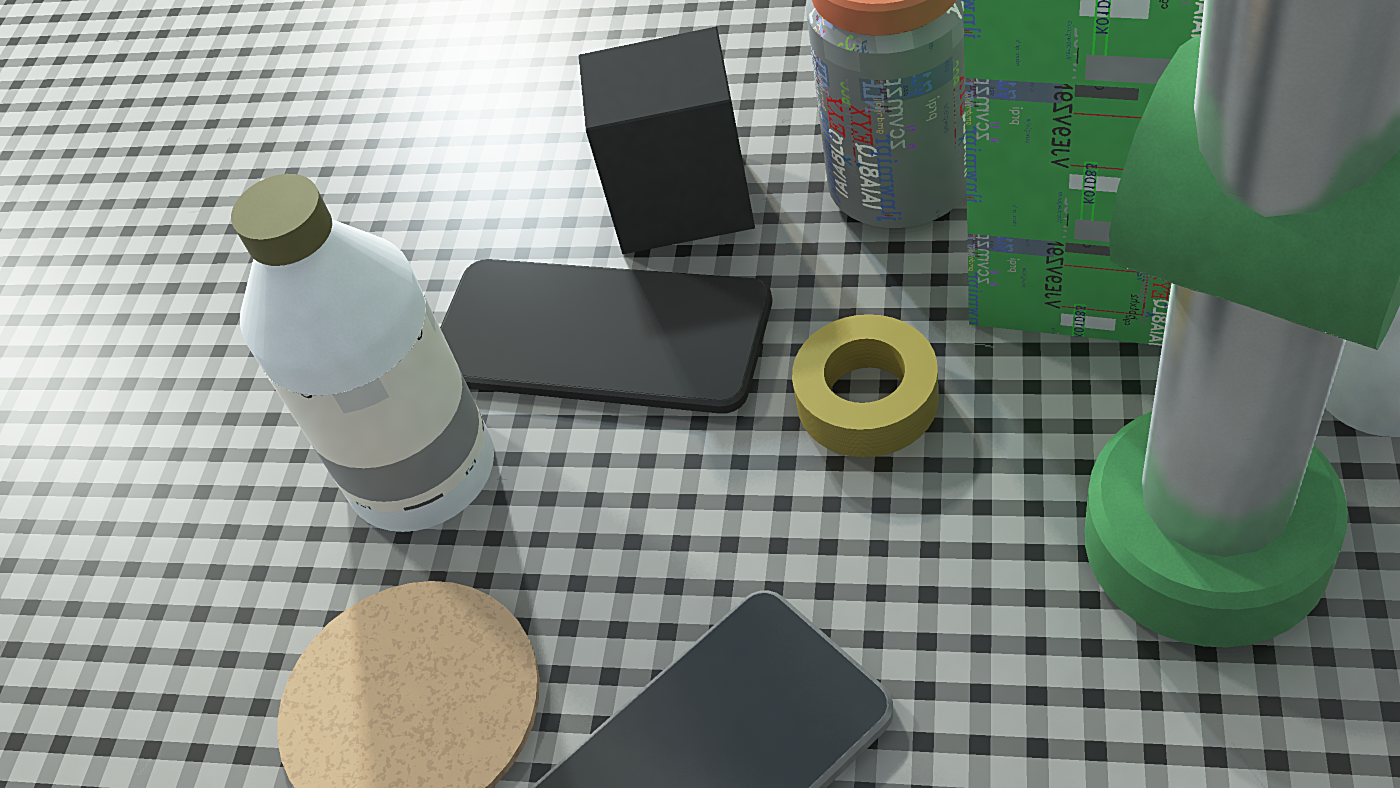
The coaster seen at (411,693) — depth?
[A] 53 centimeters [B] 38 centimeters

A

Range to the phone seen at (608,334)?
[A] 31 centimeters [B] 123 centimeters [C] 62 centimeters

C

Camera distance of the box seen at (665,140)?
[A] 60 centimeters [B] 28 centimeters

A

